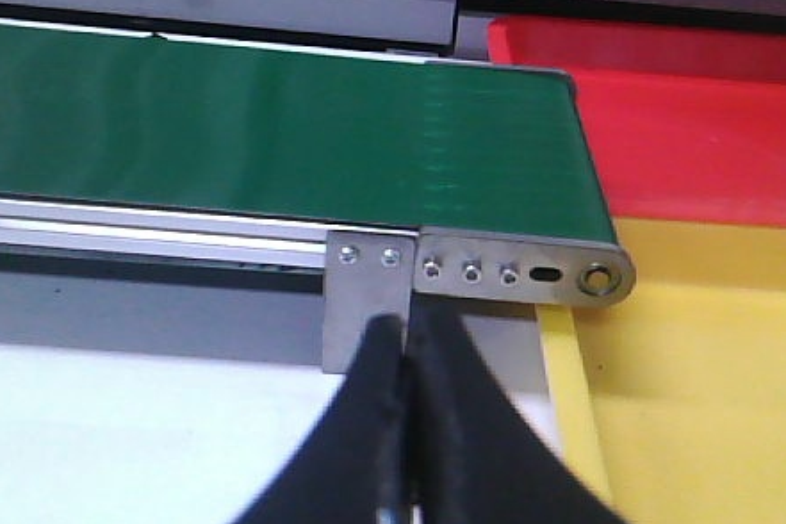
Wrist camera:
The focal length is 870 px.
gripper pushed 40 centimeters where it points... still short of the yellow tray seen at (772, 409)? nope
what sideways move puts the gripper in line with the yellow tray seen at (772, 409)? Best guess: 143 millimeters to the right.
